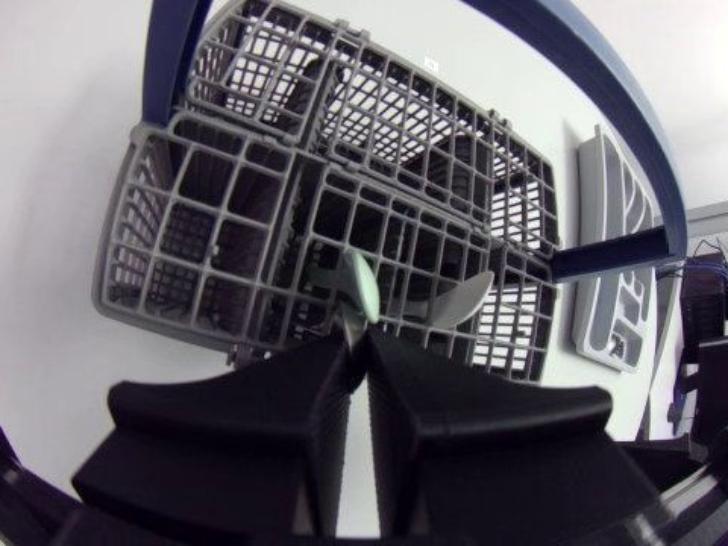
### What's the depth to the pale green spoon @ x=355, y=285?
~10 centimetres

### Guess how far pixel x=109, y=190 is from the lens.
~18 centimetres

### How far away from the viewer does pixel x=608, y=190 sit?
~46 centimetres

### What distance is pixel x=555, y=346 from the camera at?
~38 centimetres

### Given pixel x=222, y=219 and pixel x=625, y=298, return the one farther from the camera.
Pixel x=625, y=298

